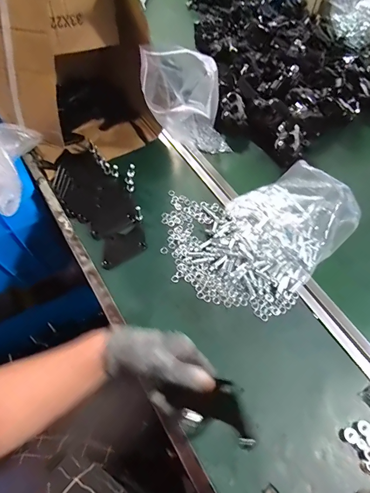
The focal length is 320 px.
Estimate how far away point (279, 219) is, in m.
0.52
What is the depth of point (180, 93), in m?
0.56
